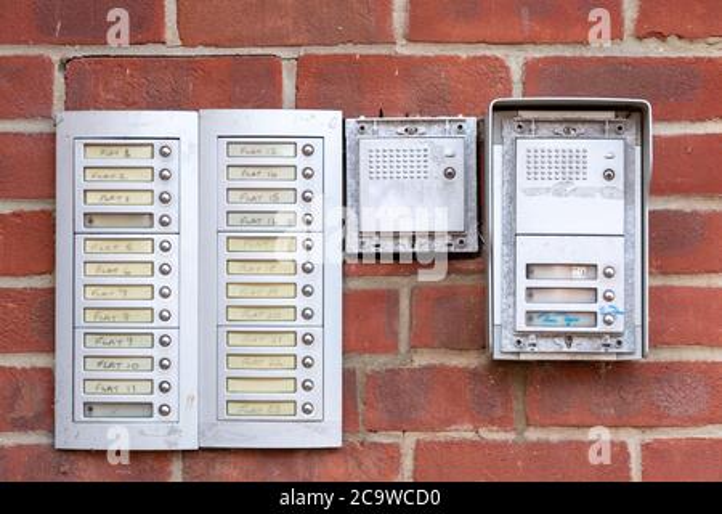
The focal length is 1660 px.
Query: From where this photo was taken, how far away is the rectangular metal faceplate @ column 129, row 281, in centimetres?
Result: around 163.5 centimetres
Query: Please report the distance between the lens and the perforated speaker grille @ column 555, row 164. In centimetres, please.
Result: around 161.6 centimetres
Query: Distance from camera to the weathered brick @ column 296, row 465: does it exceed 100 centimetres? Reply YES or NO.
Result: YES
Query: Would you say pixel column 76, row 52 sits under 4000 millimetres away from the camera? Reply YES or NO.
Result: YES
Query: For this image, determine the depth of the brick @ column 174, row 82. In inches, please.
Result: around 65.1 inches
